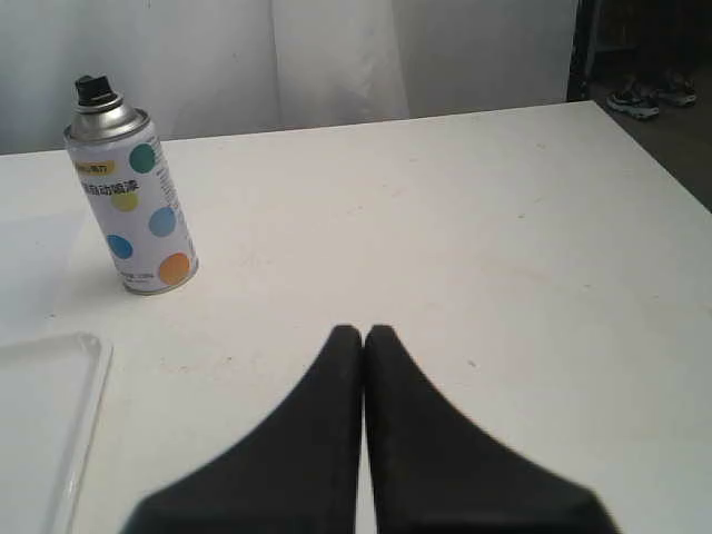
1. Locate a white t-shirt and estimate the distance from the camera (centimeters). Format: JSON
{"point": null, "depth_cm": null}
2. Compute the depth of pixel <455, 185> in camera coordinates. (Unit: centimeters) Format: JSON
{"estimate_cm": 56.4}
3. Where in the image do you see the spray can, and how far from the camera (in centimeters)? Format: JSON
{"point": [134, 211], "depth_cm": 40.0}
